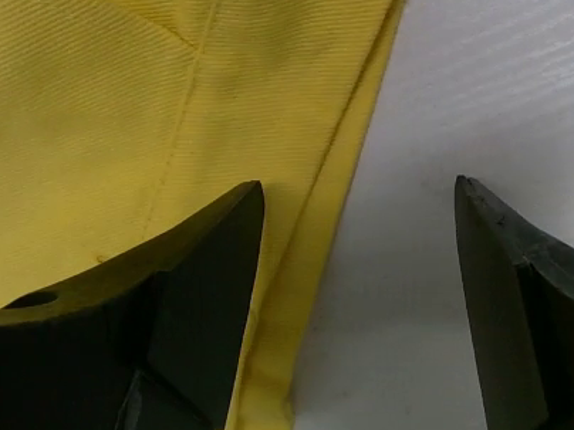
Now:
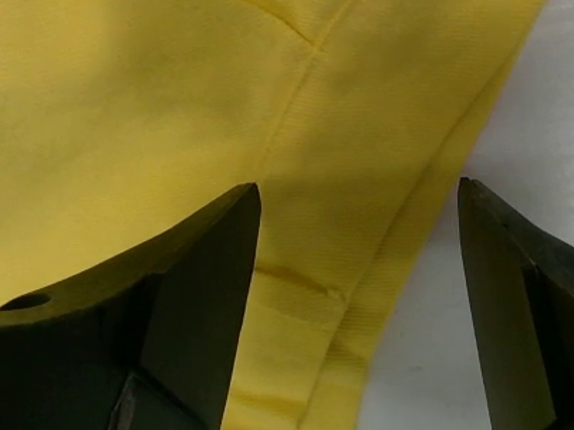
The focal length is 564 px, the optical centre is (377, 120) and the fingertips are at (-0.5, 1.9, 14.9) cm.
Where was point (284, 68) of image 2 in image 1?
[174, 76]
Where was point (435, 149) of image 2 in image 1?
[324, 149]
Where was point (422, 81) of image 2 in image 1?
[302, 75]
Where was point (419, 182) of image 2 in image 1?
[314, 186]
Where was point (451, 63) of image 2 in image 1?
[325, 53]
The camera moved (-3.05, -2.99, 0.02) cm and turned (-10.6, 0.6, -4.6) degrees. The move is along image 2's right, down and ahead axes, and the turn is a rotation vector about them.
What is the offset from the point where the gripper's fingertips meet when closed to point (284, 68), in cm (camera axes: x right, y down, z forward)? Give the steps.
Match in image 1: (174, 76)
Lens distortion: small
With the camera's turn undone = (174, 76) rotated by (10.6, -0.6, 4.6) degrees = (169, -49)
Disparity in y = -49 - 68 = -117 px
Pixels from centre = -49 - 120 = -169 px
Depth = (focal length * move down - pixels from centre * move ahead) / disparity = (564 * (-2.99) - (-169) * 0.02) / (-117) = (-1686.36 - (-3.38)) / (-117) = -1682.98 / (-117) = 14.4 cm
Right of the camera = (x - centre x) * depth / focal length = (284 - 377) * 14.4 / 564 = -2.4 cm
Down from the camera = (y - centre y) * depth / focal length = (68 - 120) * 14.4 / 564 = -1.3 cm
Offset = (right, down, depth) - fingertips = (-2.4, -1.3, 14.4) - (-0.5, 1.9, 14.9) = (-1.9, -3.2, -0.5) cm
Between the fingers? no
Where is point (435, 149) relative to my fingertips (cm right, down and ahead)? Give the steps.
Match in image 1: (324, 149)
Lens distortion: small
With the camera's turn undone = (324, 149) rotated by (10.6, -0.6, 4.6) degrees = (320, 40)
Disparity in x = 320 - 435 = -115 px
Pixels from centre = 320 - 377 = -57 px
Depth = (focal length * move right - pixels from centre * move ahead) / disparity = (564 * (-3.05) - (-57) * 0.02) / (-115) = (-1720.2 - (-1.14)) / (-115) = -1719.06 / (-115) = 14.9 cm
Right of the camera = (x - centre x) * depth / focal length = (435 - 377) * 14.9 / 564 = 1.5 cm
Down from the camera = (y - centre y) * depth / focal length = (149 - 120) * 14.9 / 564 = 0.8 cm
Offset = (right, down, depth) - fingertips = (1.5, 0.8, 14.9) - (-0.5, 1.9, 14.9) = (2.0, -1.1, 0.0) cm
Between the fingers? maybe
